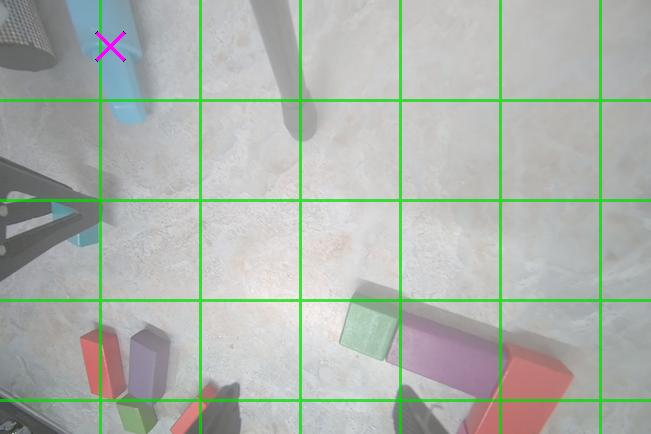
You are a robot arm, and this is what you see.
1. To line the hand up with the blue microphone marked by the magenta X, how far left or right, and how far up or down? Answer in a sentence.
Aligning the claw with the blue microphone marked by the magenta X in the gripper's frame takes 12.4 cm left and 11.4 cm up.
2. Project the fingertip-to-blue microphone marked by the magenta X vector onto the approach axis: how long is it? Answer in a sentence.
Depth-wise, along the approach, the blue microphone marked by the magenta X lies in front of the fingers by 12.8 cm.
